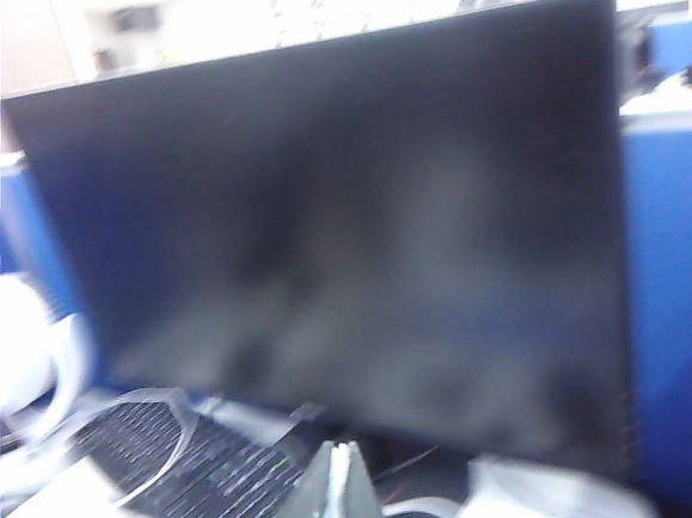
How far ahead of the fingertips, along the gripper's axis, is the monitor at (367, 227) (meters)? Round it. 0.27 m
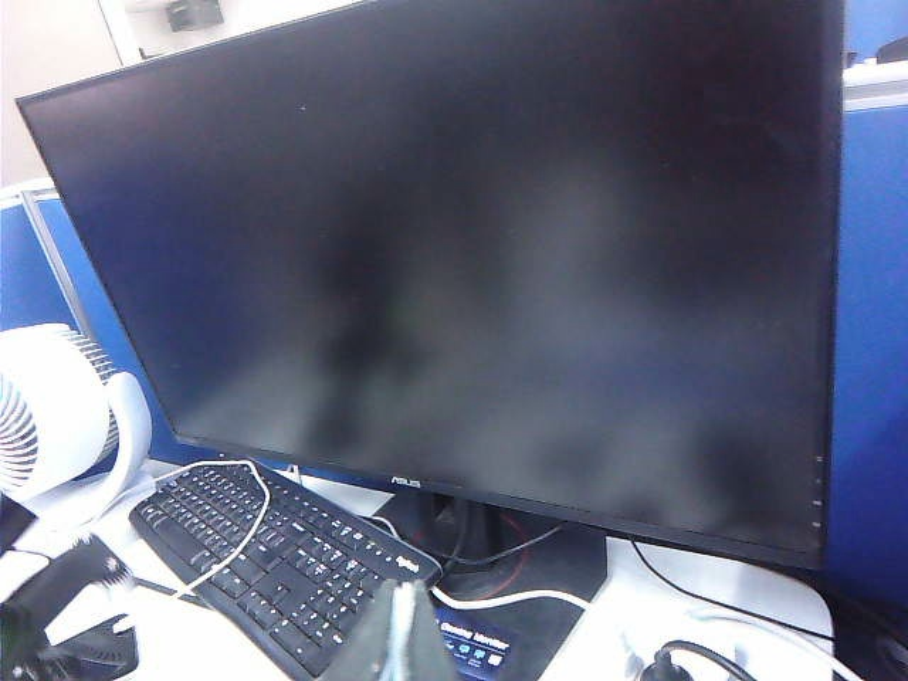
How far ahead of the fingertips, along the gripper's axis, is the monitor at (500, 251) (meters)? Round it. 0.26 m
